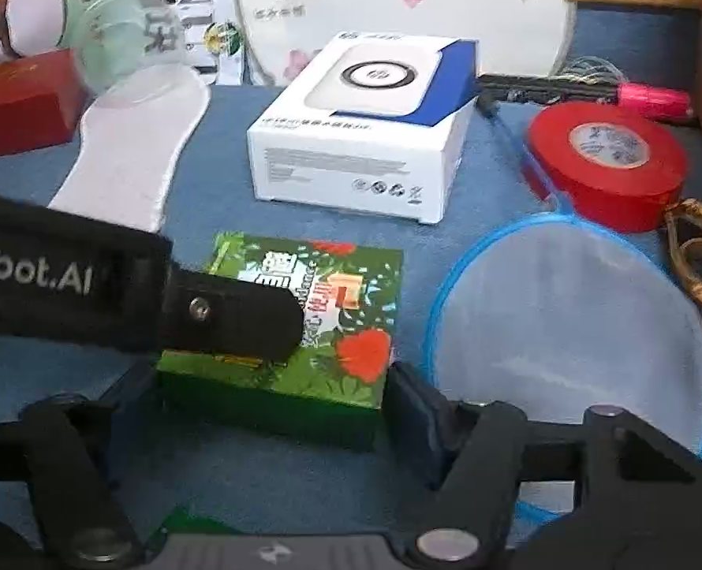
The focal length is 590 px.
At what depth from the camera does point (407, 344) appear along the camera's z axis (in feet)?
0.598

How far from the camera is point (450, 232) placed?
0.713 feet

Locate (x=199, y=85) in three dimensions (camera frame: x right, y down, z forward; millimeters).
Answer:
(-92, -123, 341)

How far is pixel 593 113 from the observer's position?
0.799 ft

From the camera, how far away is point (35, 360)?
0.182 metres

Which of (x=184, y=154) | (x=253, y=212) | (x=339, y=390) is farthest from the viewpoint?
(x=184, y=154)

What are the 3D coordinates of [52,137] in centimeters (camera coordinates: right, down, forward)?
(-15.8, -7.8, 27.9)

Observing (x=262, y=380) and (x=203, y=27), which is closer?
(x=262, y=380)

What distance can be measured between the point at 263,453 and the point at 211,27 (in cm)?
27.2

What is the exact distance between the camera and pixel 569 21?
11.04 inches

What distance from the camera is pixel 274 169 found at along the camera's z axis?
0.730ft

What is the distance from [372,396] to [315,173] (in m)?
0.116

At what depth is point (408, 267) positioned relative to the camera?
0.207 metres

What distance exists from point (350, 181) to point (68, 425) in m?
0.151

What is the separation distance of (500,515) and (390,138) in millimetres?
159

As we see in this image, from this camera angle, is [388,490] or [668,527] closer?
[668,527]

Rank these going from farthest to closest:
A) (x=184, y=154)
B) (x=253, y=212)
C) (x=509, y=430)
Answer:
1. (x=184, y=154)
2. (x=253, y=212)
3. (x=509, y=430)

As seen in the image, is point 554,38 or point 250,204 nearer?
point 250,204

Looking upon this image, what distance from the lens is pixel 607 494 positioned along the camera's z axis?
69 mm

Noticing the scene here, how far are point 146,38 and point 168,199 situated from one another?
15.5cm

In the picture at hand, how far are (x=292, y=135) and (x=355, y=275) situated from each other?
8.4 centimetres

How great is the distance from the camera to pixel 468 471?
0.257 ft

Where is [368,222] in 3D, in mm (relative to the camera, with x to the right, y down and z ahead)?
(7, -24, 225)
